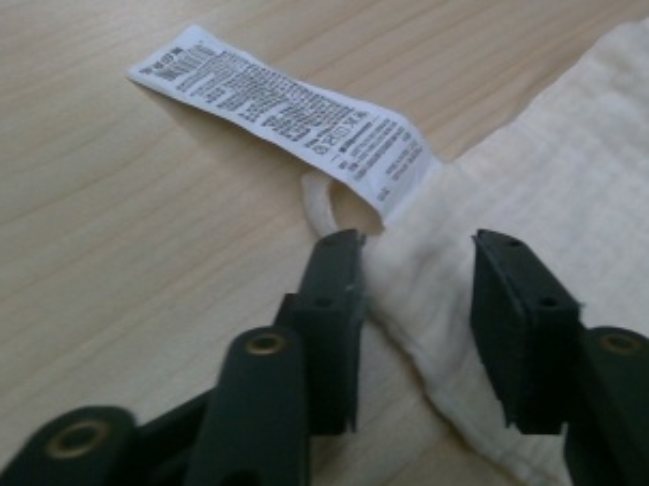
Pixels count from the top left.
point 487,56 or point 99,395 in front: Point 99,395
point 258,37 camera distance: 152 mm
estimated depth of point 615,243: 124 mm
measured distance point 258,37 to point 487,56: 77 mm
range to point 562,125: 141 mm
